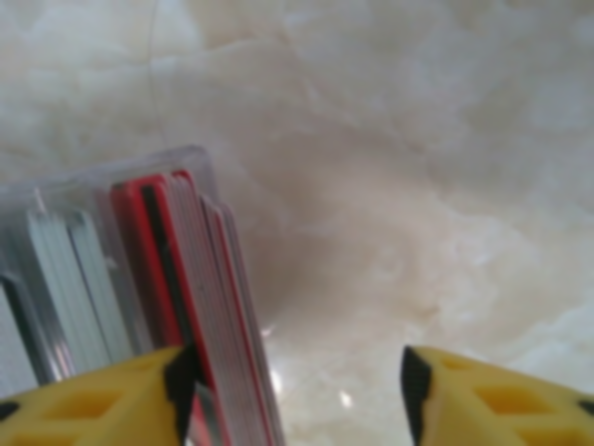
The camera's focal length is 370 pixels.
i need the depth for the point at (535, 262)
Approximately 159 millimetres.

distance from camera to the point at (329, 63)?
Approximately 141 millimetres.

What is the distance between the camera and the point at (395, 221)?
Approximately 153 millimetres.

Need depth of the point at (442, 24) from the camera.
Approximately 138 millimetres.

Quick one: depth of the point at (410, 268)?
Approximately 158 millimetres.

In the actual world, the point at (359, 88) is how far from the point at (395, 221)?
Approximately 56 millimetres.

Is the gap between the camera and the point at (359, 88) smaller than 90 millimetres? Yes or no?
No.

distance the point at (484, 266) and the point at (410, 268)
Approximately 32 millimetres.

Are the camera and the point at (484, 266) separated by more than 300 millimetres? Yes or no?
No.

